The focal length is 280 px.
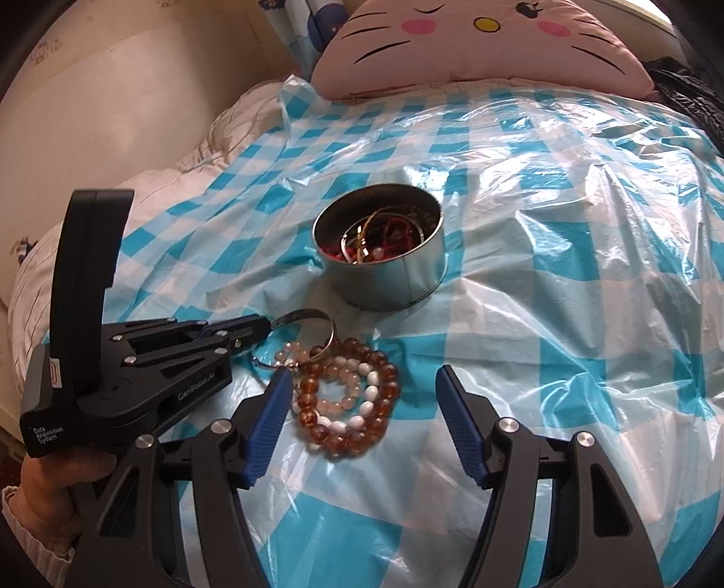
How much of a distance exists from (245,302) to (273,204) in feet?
0.598

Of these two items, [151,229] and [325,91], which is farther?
[325,91]

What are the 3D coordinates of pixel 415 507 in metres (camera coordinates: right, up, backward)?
(0.022, -0.088, -0.095)

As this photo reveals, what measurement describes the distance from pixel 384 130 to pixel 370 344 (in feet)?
1.540

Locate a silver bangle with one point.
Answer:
[307, 314]

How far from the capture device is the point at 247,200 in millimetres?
358

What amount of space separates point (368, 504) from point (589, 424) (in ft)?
0.368

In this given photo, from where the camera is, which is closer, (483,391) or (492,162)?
(483,391)

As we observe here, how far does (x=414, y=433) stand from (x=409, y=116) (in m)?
0.623

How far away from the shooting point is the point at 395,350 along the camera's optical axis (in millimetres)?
169

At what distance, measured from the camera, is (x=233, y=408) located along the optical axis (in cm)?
15.0

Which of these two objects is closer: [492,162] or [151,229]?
[492,162]

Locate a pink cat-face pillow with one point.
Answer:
(475, 40)

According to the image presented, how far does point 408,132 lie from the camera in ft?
1.396

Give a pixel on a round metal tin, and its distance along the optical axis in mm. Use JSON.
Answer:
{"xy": [388, 284], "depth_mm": 180}

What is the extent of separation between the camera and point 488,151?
0.292m

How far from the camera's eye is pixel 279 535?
0.302ft

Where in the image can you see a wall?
(113,91)

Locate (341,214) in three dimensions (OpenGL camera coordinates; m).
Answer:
(-0.019, 0.075, -0.227)

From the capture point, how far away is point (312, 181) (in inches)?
14.30

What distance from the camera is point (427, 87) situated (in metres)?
0.611
